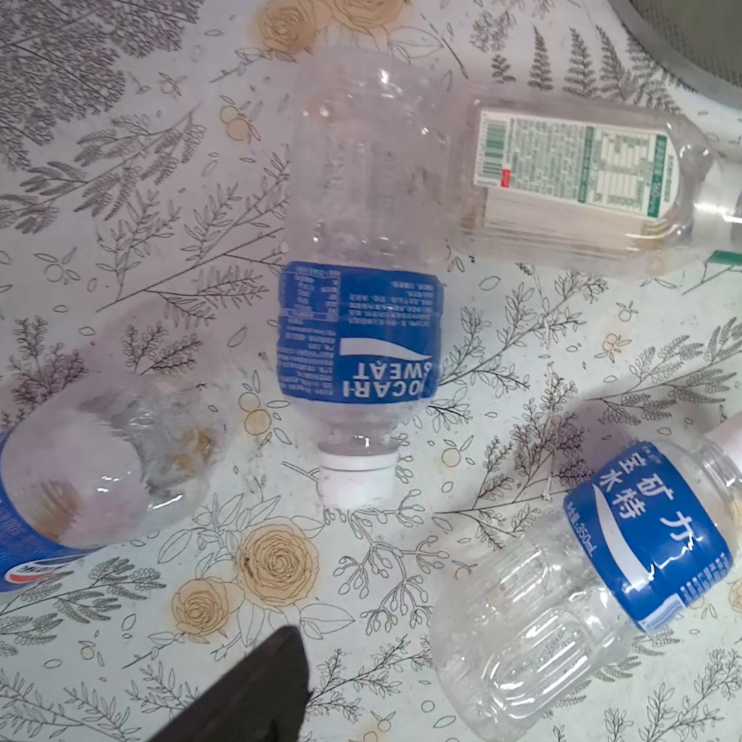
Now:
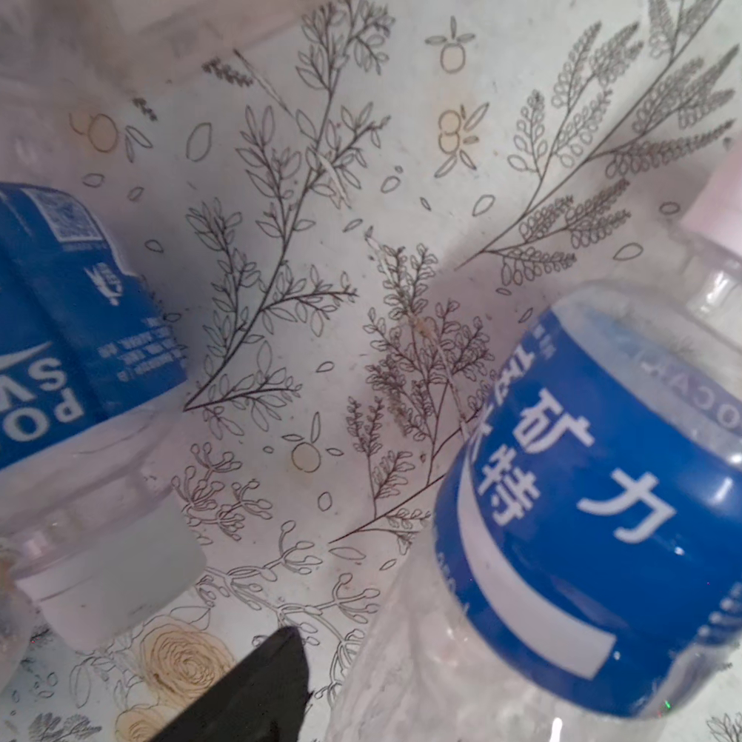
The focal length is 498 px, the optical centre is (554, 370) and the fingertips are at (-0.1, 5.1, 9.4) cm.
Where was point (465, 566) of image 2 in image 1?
[598, 530]
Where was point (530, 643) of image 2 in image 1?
[620, 568]
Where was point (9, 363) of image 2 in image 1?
[421, 358]
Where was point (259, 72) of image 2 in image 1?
[536, 273]
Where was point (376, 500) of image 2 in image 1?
[478, 499]
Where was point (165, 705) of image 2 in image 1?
[237, 585]
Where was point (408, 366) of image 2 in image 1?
[536, 434]
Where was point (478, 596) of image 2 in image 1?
[602, 543]
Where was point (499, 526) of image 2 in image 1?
[621, 518]
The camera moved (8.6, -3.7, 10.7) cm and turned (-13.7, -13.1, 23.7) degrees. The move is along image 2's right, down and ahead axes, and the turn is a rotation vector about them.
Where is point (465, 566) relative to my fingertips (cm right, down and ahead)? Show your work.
In image 1: (598, 530)
Lens distortion: small
Without the rotation = (598, 530) rotated by (13.7, 13.1, -23.7) degrees = (749, 359)
Shift in x = 749 − 465 = 284 px
Pixels from centre = 749 − 554 = 195 px
Depth = (focal length × move right − pixels from centre × move ahead) ÷ shift = (498 × 8.6 − 195 × 10.7) ÷ 284 = (4282.8 − 2086.5) ÷ 284 = 2196.3 ÷ 284 = 7.7 cm
Right of the camera ≈ -1.4 cm
Down from the camera ≈ 2.8 cm
Offset = (right, down, depth) − fingertips = (-1.4, 2.8, 7.7) − (-0.1, 5.1, 9.4) = (-1.3, -2.3, -1.7) cm
Between the fingers? no
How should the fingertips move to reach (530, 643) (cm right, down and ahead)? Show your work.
In image 1: (620, 568)
Lens distortion: small
Without the rotation = (620, 568) rotated by (13.7, 13.1, -23.7) degrees = (785, 385)
Shift in y = 385 − 643 = -258 px
Pixels from centre = 385 − 370 = 15 px
Depth = (focal length × move down − pixels from centre × move ahead) ÷ shift = (498 × (-3.7) − 15 × 10.7) ÷ (-258) = (-1842.6 − 160.5) ÷ (-258) = -2003.1 ÷ (-258) = 7.8 cm
Right of the camera ≈ -0.4 cm
Down from the camera ≈ 4.0 cm
Offset = (right, down, depth) − fingertips = (-0.4, 4.0, 7.8) − (-0.1, 5.1, 9.4) = (-0.3, -1.1, -1.6) cm
Between the fingers? maybe
